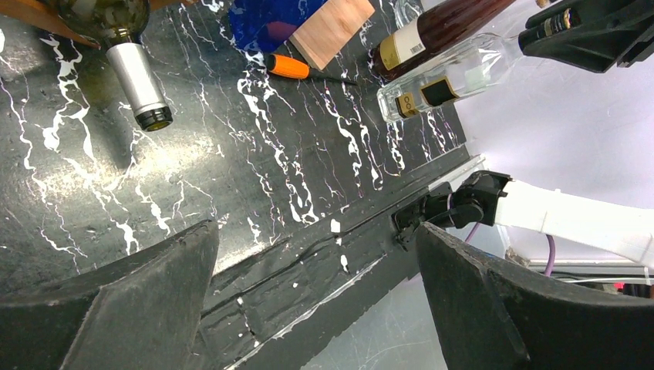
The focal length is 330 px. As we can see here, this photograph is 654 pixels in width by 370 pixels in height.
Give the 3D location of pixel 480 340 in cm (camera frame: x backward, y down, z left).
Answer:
(-8.8, 4.1, -4.3)

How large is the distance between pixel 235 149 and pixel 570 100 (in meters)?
0.66

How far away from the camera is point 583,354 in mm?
56

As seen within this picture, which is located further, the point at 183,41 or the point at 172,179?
the point at 183,41

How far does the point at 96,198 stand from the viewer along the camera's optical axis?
31.6 centimetres

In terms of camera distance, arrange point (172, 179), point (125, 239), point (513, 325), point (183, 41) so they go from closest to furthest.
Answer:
point (513, 325), point (125, 239), point (172, 179), point (183, 41)

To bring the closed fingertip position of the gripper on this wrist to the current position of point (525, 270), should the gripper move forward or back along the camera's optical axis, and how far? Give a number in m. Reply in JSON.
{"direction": "back", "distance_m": 0.060}

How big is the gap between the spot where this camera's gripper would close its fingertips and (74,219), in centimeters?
27.2

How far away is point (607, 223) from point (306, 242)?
391mm

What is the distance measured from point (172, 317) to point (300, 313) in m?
0.35

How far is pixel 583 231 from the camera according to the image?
44.1cm

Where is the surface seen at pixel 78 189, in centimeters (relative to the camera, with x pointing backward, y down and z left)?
(-30.8, 0.1, 22.7)

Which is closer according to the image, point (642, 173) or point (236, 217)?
point (236, 217)

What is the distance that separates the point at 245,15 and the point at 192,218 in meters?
0.26

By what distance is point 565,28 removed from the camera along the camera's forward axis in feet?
1.10

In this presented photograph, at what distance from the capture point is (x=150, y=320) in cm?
9.1

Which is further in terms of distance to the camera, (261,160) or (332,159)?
(332,159)

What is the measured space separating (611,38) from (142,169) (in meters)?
0.48

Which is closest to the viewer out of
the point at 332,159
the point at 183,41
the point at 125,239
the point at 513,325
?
the point at 513,325

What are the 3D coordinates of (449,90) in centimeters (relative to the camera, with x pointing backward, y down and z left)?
(-47.4, -13.9, -18.3)

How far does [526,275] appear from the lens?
0.280 feet

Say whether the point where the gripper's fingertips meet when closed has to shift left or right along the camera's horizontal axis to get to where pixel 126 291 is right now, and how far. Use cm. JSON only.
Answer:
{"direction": "left", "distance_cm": 4.5}

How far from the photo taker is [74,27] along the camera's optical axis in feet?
0.87

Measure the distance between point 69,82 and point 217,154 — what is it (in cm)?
15.7

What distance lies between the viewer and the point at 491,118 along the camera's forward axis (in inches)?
30.27

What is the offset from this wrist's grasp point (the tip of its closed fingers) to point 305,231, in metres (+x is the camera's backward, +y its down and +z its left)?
(-0.314, 0.042, 0.019)

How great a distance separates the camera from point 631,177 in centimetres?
62.6
